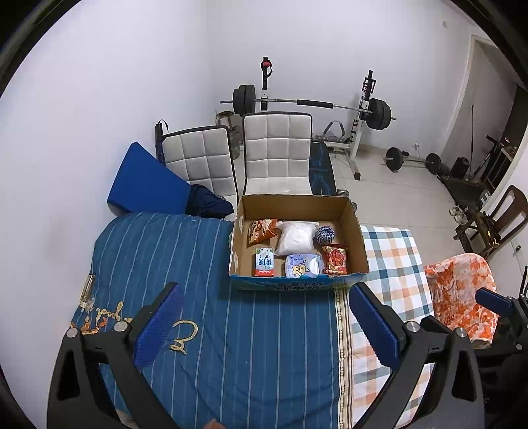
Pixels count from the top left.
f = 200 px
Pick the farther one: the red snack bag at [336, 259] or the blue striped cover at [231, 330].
red snack bag
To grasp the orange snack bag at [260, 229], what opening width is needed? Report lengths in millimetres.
62
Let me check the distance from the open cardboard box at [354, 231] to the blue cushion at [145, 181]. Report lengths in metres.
0.830
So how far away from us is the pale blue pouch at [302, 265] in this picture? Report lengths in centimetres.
53.3
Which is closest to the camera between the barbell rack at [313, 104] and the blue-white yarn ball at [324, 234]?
blue-white yarn ball
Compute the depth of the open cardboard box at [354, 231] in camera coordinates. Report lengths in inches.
21.0
